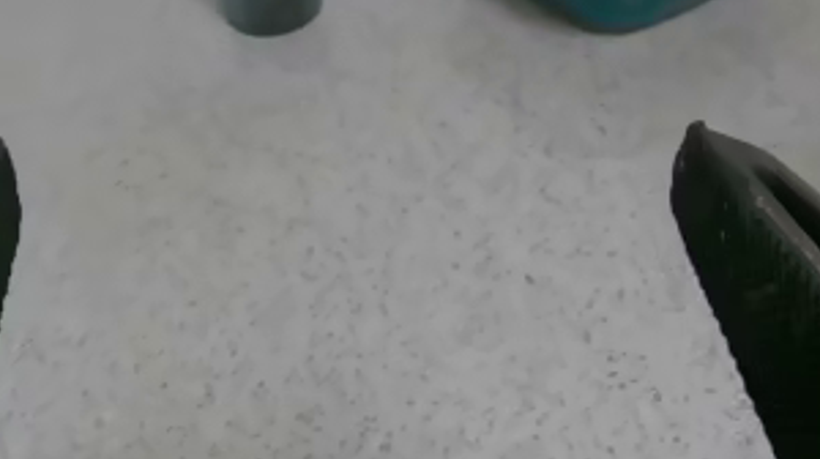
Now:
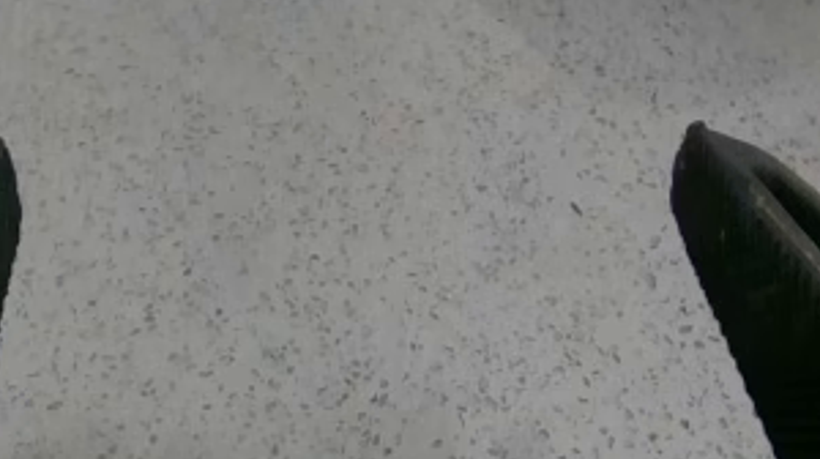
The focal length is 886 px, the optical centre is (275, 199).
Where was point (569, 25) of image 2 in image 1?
[522, 111]
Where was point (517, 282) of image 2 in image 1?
[487, 345]
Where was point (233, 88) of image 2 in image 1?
[253, 189]
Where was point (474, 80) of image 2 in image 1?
[446, 168]
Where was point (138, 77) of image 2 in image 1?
[174, 184]
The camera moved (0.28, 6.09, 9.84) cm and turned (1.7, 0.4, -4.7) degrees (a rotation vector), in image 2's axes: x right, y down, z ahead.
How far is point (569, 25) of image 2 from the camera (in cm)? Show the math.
Match in image 1: (522, 111)
Lens distortion: small
With the camera's turn undone = (522, 111) rotated by (-1.7, -0.4, 4.7) degrees = (520, 158)
Disparity in y = 158 - 25 = 133 px
Pixels from centre = 158 - 199 = -41 px
Depth = (focal length · move down - pixels from centre · move ahead) / disparity = (886 · 6.09 - (-41) · 9.84) / 133 = (5395.74 - (-403.44)) / 133 = 5799.18 / 133 = 43.6 cm
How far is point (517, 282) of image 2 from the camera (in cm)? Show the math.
Match in image 1: (487, 345)
Lens distortion: small
With the camera's turn undone = (487, 345) rotated by (-1.7, -0.4, 4.7) degrees = (468, 389)
Disparity in y = 389 - 282 = 107 px
Pixels from centre = 389 - 199 = 190 px
Depth = (focal length · move down - pixels from centre · move ahead) / disparity = (886 · 6.09 - 190 · 9.84) / 107 = (5395.74 - 1869.6) / 107 = 3526.14 / 107 = 33.0 cm
